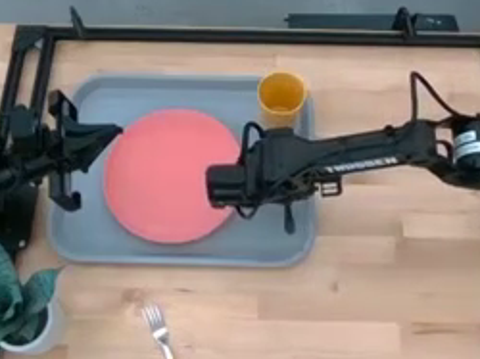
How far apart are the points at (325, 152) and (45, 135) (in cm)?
38.5
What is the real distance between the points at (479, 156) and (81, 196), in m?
0.520
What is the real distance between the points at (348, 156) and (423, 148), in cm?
9.1
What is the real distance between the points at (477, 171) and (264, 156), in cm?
26.6
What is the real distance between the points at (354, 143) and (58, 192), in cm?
37.9
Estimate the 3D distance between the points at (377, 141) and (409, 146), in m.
0.041
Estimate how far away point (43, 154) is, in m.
0.824
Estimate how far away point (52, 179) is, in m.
0.792
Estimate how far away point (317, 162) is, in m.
0.773
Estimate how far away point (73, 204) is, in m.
0.797
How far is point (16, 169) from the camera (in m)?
0.827
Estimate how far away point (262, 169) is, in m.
0.797
